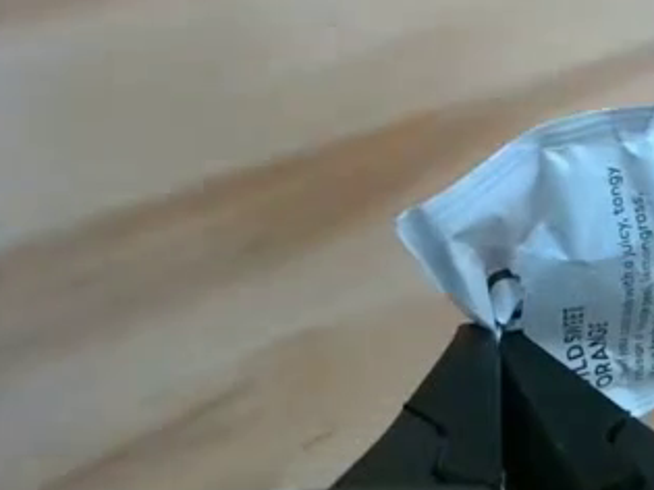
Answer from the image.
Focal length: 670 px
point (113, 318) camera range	17.6 centimeters
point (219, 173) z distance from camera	16.9 centimeters
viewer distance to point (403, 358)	19.1 centimeters
